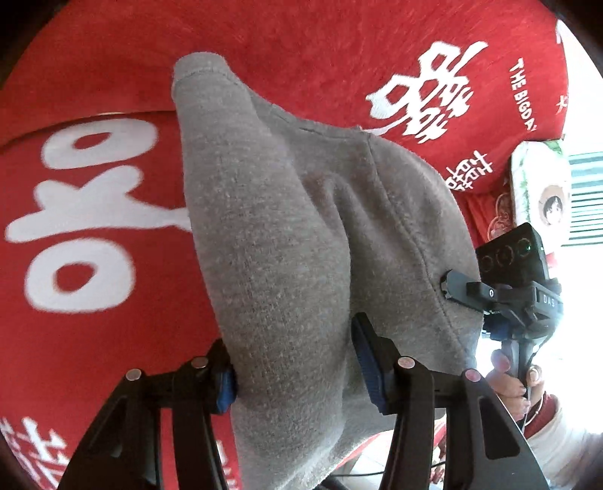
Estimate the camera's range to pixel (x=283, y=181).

9.6 cm.

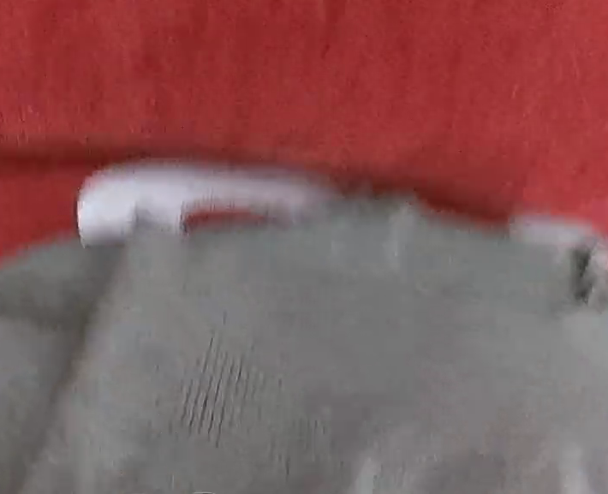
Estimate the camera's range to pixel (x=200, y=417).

13.3 cm.

